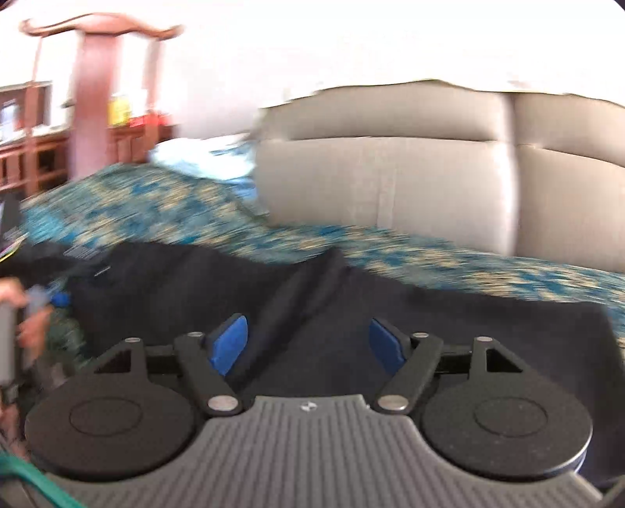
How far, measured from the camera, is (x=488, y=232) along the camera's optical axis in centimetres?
51.4

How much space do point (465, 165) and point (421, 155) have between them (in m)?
0.10

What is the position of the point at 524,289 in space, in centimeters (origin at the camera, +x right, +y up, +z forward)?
(26.1, -5.0, 28.2)

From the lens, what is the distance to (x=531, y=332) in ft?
0.62

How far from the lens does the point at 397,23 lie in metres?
0.67

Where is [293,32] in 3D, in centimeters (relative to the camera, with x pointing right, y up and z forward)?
(-6.1, 83.4, 90.1)

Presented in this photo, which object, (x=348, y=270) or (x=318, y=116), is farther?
(x=318, y=116)

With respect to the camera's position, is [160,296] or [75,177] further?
[75,177]

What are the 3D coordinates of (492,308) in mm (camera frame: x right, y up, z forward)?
(167, -55, 225)

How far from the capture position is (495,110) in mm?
520

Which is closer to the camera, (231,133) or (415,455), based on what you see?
(415,455)

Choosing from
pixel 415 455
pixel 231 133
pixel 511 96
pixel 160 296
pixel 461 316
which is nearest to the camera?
pixel 415 455

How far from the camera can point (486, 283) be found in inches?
11.99

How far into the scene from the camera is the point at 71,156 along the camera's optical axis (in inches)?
22.92

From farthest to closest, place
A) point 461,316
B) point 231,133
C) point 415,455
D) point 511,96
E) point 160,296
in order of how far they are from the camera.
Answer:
1. point 231,133
2. point 511,96
3. point 160,296
4. point 461,316
5. point 415,455

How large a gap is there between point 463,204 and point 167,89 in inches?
61.57

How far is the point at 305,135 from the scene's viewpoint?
28.82 inches

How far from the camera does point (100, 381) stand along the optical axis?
0.05 m

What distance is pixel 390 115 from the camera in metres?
0.62

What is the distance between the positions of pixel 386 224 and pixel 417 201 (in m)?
0.08

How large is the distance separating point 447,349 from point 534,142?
669mm

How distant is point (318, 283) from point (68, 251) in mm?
271

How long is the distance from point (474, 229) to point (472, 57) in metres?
0.47
